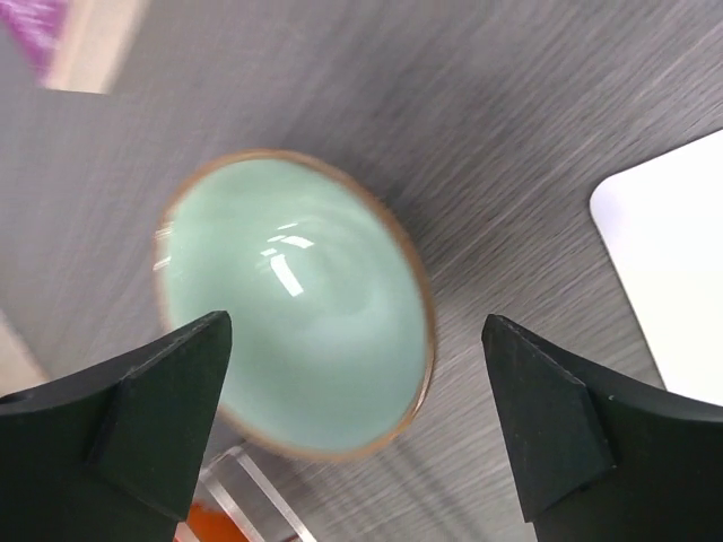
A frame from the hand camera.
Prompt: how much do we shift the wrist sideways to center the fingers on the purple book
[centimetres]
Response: Left by 16.2 centimeters

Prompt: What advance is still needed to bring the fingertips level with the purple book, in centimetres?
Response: 15.3 centimeters

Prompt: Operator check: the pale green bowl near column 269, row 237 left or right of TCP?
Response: Left

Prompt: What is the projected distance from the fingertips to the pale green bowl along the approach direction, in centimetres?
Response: 4.8 centimeters

